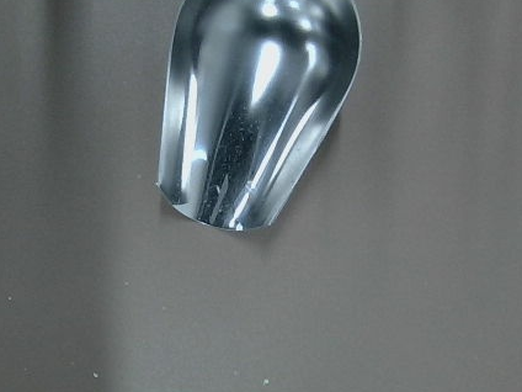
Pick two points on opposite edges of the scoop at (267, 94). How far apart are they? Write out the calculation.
Actual size ≈ 9.3 cm
Edges: (168, 84), (341, 103)
Apparent size = √((341 − 168)² + (103 − 84)²) = 174 px
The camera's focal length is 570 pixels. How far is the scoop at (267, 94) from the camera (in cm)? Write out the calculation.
Depth = focal length × actual size ÷ apparent size = 570 × 9.3 ÷ 174 = 30.5 cm
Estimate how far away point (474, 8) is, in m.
0.330
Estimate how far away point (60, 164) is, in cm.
33.2
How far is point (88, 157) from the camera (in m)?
0.332
